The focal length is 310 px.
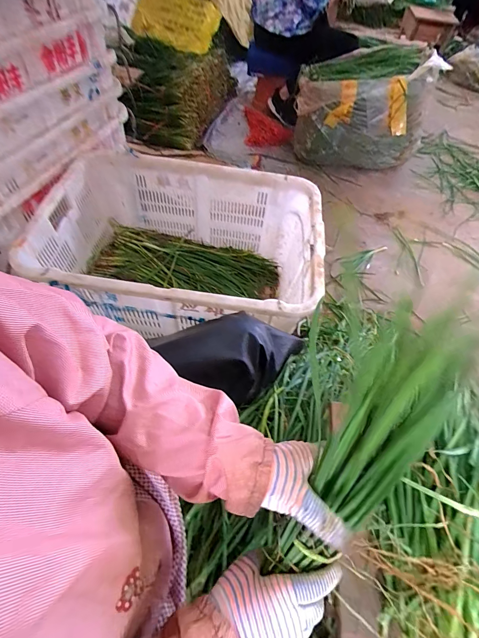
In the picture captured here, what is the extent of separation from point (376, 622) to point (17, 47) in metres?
1.148

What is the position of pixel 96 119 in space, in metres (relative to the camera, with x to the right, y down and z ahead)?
(-0.411, -0.573, 0.903)

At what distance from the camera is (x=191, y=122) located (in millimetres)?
1490

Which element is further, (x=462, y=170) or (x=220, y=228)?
(x=462, y=170)

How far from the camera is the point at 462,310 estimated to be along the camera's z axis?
3.734ft

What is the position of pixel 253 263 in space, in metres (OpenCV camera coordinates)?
(0.050, -0.198, 1.117)

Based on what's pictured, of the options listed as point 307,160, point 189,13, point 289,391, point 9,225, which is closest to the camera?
point 289,391

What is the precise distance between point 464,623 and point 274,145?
178.8cm

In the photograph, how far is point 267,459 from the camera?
0.296 m

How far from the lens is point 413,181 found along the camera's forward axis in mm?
1561

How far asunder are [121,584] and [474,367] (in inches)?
44.58

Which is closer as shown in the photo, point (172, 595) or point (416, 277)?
point (172, 595)

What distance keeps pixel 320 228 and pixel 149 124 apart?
1093 millimetres

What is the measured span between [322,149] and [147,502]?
5.187 feet

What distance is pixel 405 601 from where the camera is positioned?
1.212 ft

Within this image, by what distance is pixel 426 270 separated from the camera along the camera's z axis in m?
1.247

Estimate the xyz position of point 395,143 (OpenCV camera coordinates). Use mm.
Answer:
(714, -804, 1444)

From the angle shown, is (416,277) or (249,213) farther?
(416,277)

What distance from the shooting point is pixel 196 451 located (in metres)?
0.305

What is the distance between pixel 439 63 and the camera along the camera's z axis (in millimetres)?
1305

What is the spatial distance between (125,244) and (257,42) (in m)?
1.441

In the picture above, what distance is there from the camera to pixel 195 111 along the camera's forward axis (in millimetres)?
1518

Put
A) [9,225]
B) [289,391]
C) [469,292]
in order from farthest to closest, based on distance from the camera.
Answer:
[469,292] > [9,225] > [289,391]
